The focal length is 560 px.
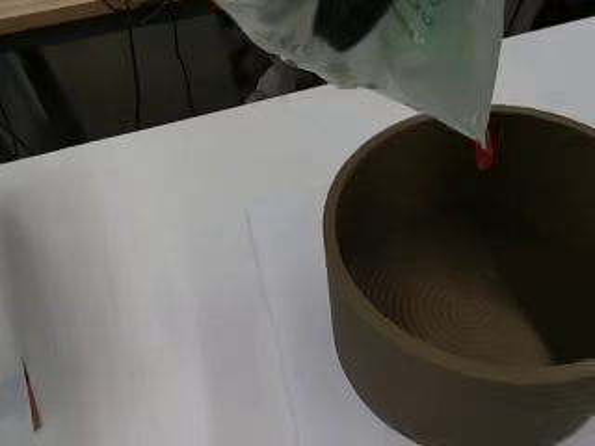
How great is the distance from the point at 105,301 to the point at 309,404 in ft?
0.845

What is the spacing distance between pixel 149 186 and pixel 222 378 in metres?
0.236

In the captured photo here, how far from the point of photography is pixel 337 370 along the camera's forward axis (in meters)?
0.339

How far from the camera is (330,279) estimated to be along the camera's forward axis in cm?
27.3

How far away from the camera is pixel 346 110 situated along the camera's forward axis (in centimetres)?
64.1

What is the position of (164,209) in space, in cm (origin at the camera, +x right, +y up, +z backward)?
(-13.8, 1.4, -57.4)

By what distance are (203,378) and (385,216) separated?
206 mm

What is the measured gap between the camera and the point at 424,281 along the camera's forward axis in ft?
1.260

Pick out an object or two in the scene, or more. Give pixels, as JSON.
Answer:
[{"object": "packet", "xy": [409, 47]}]

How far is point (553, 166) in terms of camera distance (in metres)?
0.345

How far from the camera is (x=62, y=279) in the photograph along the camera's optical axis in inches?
20.88

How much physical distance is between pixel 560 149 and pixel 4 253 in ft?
1.639

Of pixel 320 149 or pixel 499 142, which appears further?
pixel 320 149

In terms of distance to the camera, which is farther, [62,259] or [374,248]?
[62,259]

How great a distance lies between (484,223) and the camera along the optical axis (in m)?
0.385

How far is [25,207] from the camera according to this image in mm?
593

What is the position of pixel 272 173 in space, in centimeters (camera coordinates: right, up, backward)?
(-2.9, 5.2, -59.1)
